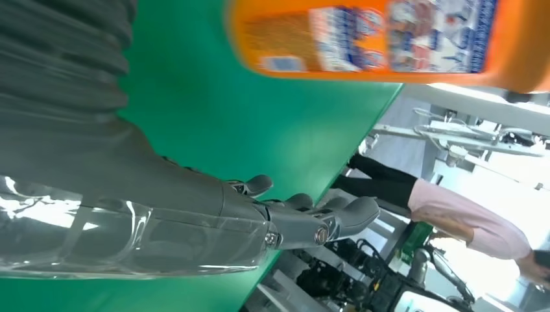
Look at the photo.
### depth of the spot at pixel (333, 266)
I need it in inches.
51.0 inches.

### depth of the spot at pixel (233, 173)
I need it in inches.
16.4 inches.

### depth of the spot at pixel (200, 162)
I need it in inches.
14.7 inches.

